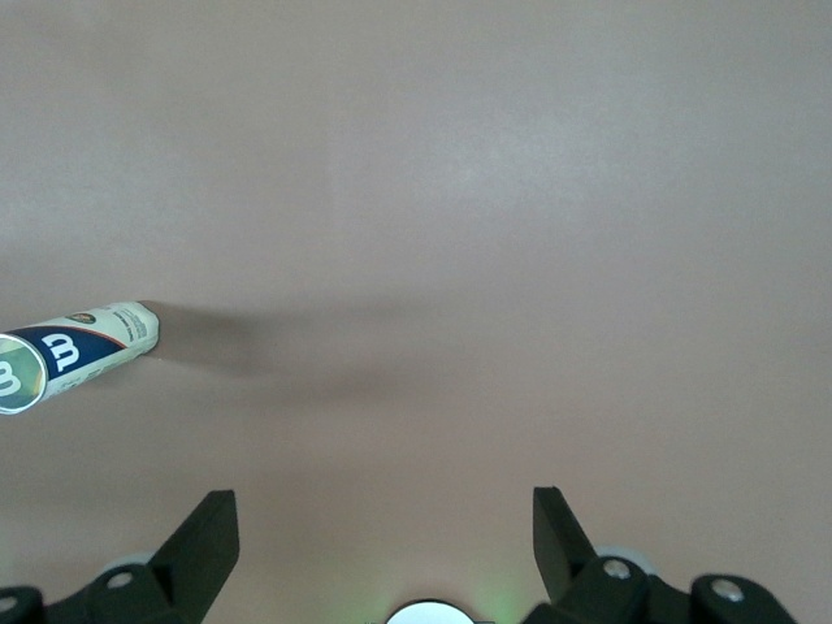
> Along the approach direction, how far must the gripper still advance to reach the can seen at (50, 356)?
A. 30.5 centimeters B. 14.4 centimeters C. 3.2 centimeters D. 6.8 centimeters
A
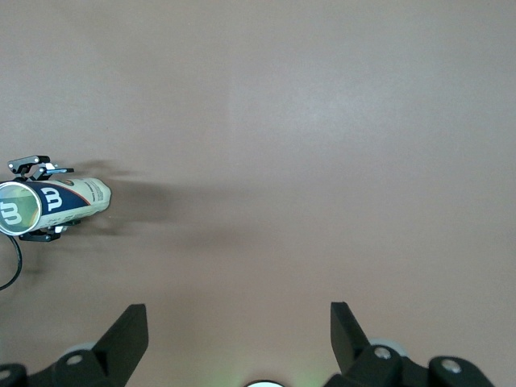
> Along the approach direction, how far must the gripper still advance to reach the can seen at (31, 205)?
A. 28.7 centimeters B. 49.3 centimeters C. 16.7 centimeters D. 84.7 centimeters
A
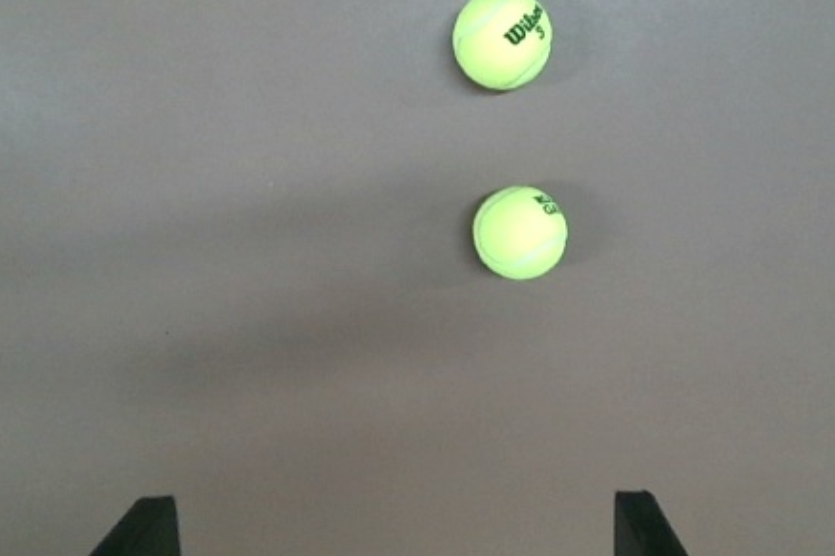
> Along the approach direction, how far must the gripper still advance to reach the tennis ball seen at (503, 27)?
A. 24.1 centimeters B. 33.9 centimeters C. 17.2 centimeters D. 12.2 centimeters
B
